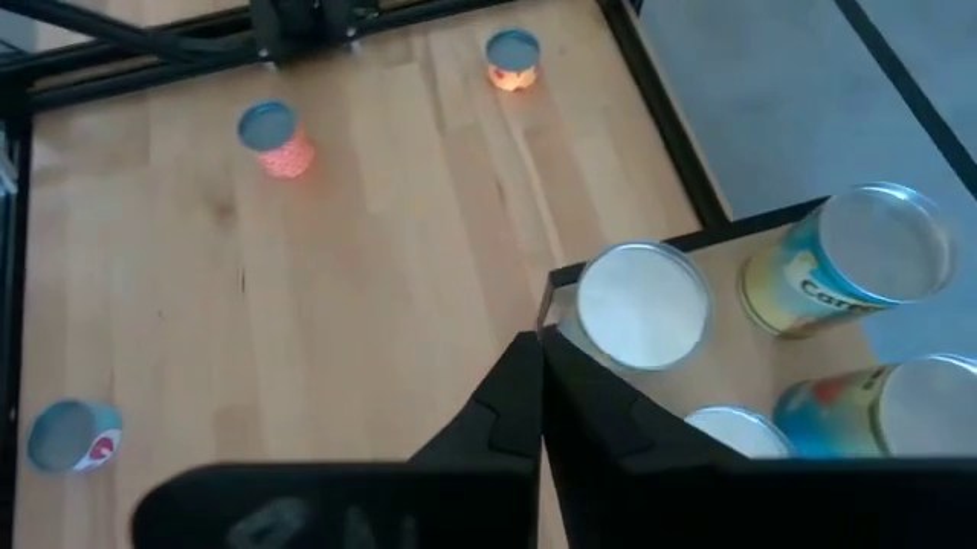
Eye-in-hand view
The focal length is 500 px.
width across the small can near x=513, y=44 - 57 mm.
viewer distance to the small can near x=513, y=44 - 574 mm.
